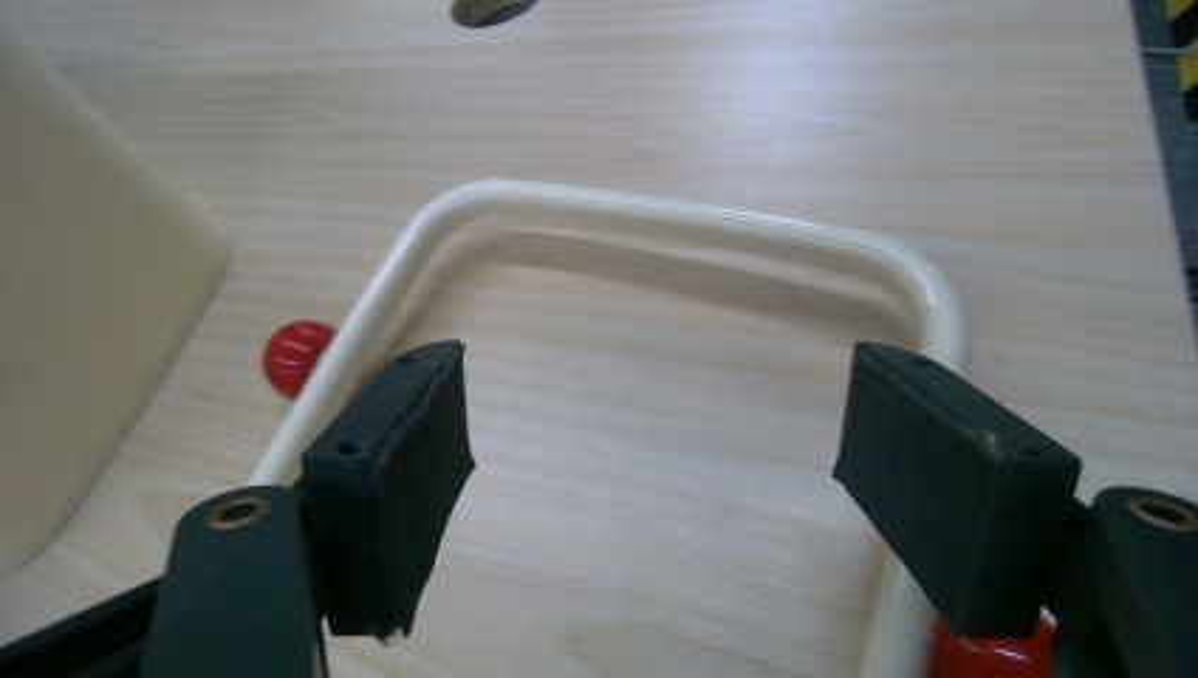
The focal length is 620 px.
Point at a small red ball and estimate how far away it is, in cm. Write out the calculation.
Position in the image: (295, 351)
Opposite edges: (271, 386), (310, 321)
Apparent span = √((310 - 271)² + (386 - 321)²) = 76 px
Actual span ≈ 2.2 cm
Depth = focal length · actual span / apparent span = 620 · 2.2 / 76 = 17.9 cm
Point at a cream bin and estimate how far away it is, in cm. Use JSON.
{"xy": [86, 283], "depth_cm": 19.0}
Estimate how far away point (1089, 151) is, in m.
0.178
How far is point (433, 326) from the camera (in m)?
0.201
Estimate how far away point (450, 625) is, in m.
0.151
